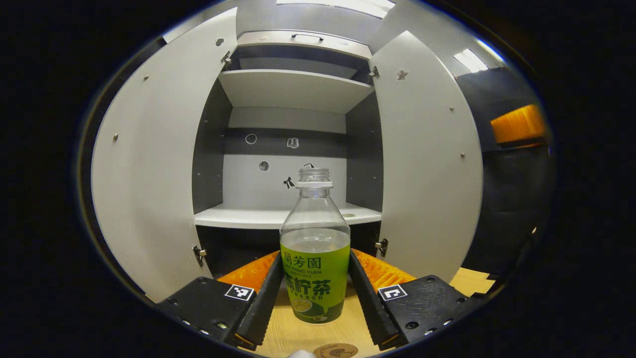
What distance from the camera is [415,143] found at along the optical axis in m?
0.296

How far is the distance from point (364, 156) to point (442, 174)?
0.976ft

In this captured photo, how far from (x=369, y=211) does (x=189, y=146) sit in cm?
51.2

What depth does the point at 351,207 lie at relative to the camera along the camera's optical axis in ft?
1.808

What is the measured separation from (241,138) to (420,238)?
65.8cm

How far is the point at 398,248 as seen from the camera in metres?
0.336

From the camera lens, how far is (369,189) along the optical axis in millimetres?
491

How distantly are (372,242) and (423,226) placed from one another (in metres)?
0.204

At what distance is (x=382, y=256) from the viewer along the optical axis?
0.388 meters

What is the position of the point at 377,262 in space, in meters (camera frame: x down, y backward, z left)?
(0.076, -0.108, -0.050)

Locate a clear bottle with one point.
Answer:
[315, 248]

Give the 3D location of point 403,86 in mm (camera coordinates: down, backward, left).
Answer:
(-271, -290, -219)

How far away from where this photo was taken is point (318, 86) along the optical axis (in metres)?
0.428

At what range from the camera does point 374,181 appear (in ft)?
1.514

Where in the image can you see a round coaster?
(336, 351)

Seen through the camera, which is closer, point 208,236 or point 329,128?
point 208,236

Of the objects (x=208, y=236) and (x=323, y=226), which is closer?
(x=323, y=226)

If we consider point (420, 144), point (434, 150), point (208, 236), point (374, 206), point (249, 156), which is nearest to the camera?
point (434, 150)

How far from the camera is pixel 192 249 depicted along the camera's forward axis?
21.6 centimetres
